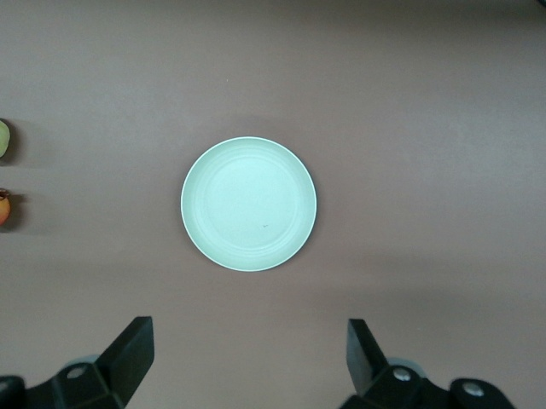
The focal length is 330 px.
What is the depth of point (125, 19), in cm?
54.8
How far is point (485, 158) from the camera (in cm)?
56.8
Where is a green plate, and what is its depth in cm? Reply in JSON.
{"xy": [247, 203], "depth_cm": 57.1}
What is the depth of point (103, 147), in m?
0.571
